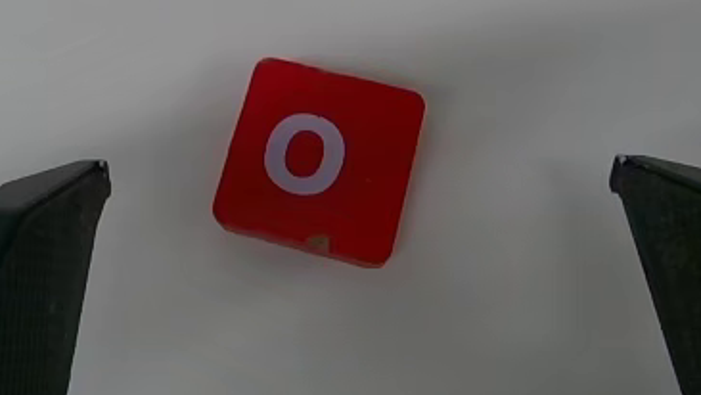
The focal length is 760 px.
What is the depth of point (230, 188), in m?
0.12
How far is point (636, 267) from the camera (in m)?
0.12
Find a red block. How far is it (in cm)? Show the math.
Pixel: (316, 173)
Endpoints: (232, 141), (406, 182)
Apparent span = sqrt((406 - 232)^2 + (182 - 141)^2) = 179 px
Actual span ≈ 2.9 cm
Depth = focal length * actual span / apparent span = 760 * 2.9 / 179 = 12.3 cm
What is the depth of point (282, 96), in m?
0.13
